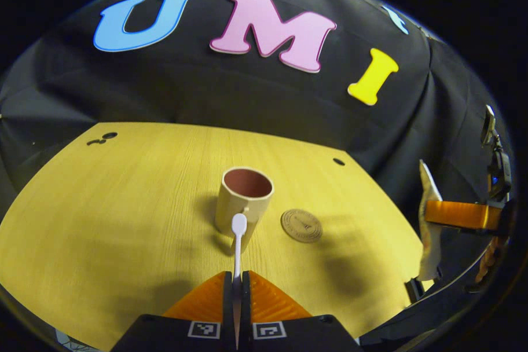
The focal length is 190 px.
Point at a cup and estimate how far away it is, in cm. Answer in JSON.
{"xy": [244, 202], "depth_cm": 23.1}
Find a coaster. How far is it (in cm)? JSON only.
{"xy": [301, 226], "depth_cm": 34.1}
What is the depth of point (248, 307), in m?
0.09
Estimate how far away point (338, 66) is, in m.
0.41
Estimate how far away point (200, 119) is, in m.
0.59
